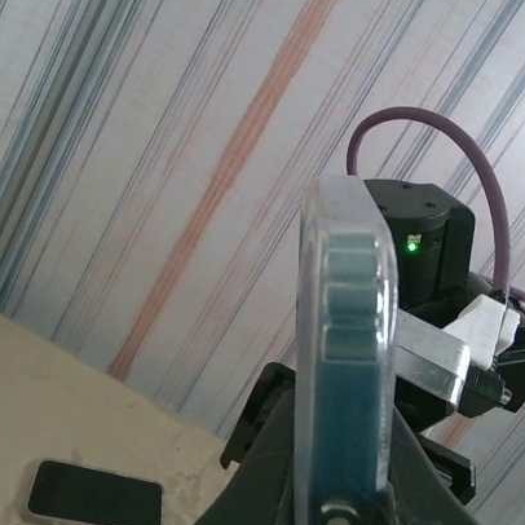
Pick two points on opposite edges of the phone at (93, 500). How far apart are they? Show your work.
True span: about 14.6 cm
Edges: (31, 488), (162, 514)
Span in pixels = sqrt((162 - 31)^2 + (514 - 488)^2) = 134 px
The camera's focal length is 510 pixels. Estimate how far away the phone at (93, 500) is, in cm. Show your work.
Distance = focal length * true span / span in pixels = 510 * 14.6 / 134 = 55.6 cm
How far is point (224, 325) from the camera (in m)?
0.806
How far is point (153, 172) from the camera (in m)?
0.757
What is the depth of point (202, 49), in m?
0.715
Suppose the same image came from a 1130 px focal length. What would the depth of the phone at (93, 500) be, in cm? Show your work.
Distance = focal length * true span / span in pixels = 1130 * 14.6 / 134 = 123.1 cm
